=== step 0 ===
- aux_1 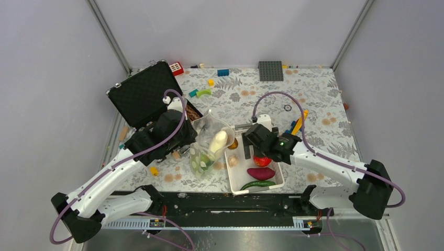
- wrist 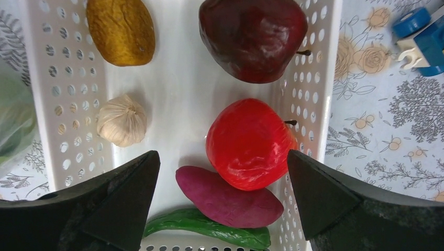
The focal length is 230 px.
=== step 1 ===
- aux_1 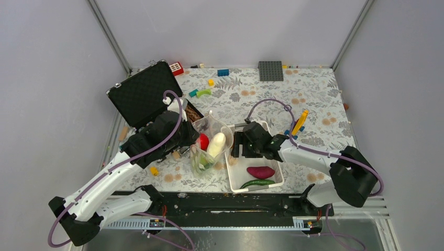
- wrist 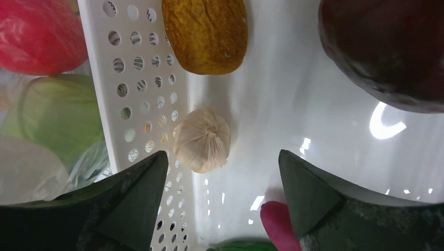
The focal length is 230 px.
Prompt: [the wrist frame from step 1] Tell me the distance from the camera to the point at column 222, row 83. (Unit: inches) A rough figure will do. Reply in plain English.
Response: From where the picture was taken, the point at column 222, row 83 is about 7 inches away.

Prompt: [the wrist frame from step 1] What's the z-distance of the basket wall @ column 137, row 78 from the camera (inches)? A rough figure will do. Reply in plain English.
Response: In camera coordinates, the basket wall @ column 137, row 78 has a depth of 6 inches.

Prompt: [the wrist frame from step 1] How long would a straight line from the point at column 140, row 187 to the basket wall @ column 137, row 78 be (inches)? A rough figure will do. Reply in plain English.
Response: Measured in 3D, the distance from the point at column 140, row 187 to the basket wall @ column 137, row 78 is 3 inches.

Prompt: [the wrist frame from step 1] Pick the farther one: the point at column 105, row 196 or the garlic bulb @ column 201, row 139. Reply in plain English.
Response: Of the point at column 105, row 196 and the garlic bulb @ column 201, row 139, the one sitting further away is the garlic bulb @ column 201, row 139.

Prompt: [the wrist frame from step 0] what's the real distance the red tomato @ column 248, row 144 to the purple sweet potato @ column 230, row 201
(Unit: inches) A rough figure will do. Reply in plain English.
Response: From the red tomato @ column 248, row 144 to the purple sweet potato @ column 230, row 201 it is 3 inches.

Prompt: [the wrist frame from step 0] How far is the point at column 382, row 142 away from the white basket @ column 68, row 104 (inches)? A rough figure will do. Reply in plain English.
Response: The 3D distance between the point at column 382, row 142 and the white basket @ column 68, row 104 comes to 12 inches.

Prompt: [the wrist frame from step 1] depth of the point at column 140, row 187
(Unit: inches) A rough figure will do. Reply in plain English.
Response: Along the camera's viewing axis, the point at column 140, row 187 is 4 inches out.

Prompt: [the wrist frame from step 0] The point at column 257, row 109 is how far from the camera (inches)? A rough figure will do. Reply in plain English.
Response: Seen from the camera, the point at column 257, row 109 lies at a depth of 8 inches.

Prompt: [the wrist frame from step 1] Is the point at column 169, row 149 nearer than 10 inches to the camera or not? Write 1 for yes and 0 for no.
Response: 1

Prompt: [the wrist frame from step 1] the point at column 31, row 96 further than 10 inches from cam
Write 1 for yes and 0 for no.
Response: 0

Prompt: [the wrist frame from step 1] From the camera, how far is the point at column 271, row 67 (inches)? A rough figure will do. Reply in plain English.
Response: Measured from the camera, the point at column 271, row 67 is 6 inches away.

